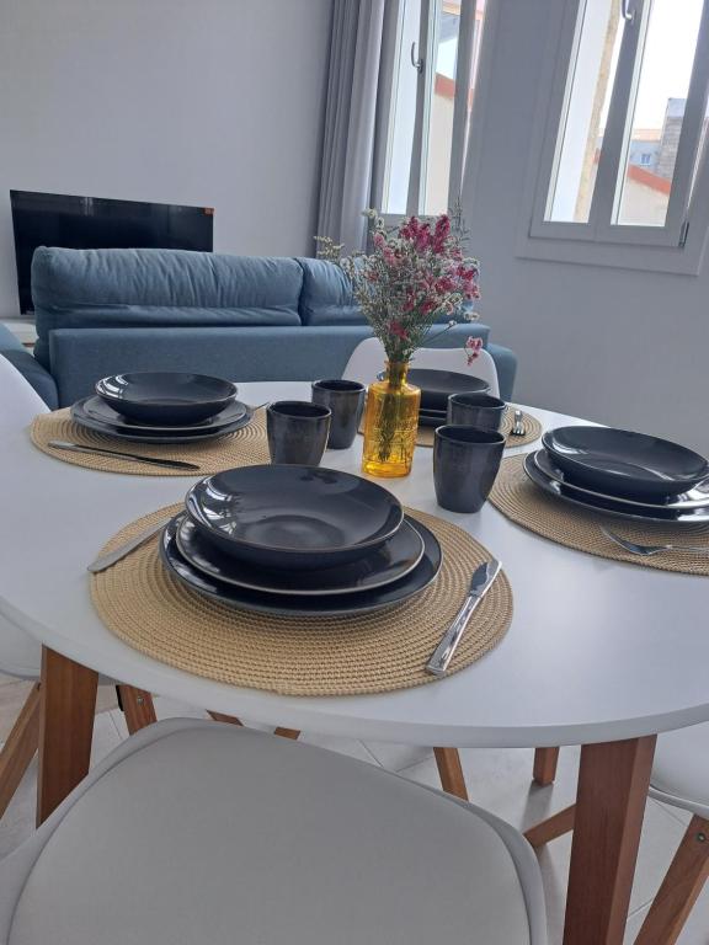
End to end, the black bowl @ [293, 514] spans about 8.9 inches.
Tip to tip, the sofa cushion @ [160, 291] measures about 28.8 inches.
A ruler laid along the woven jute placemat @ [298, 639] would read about 14.4 inches.
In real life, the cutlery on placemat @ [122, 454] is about 7.8 inches long.
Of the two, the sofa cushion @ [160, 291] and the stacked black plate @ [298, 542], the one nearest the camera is the stacked black plate.
